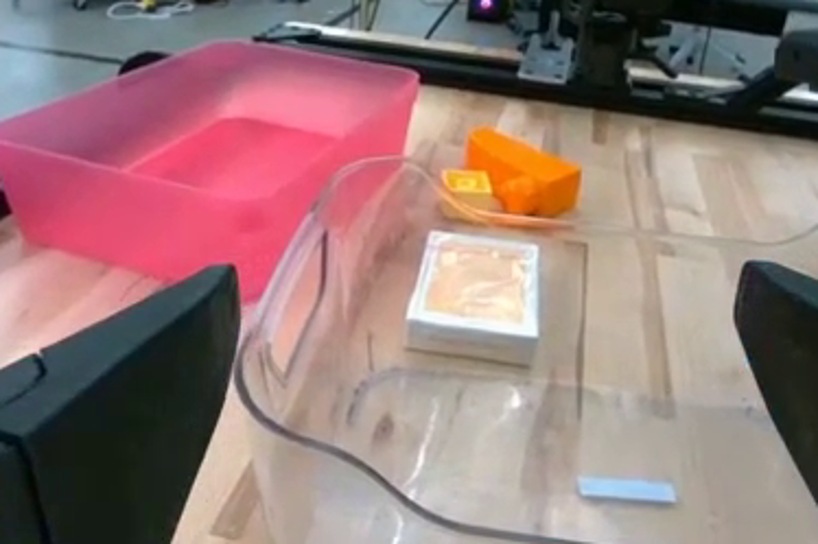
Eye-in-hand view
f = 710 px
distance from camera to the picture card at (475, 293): 37.2 centimetres
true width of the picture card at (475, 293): 6.5 centimetres
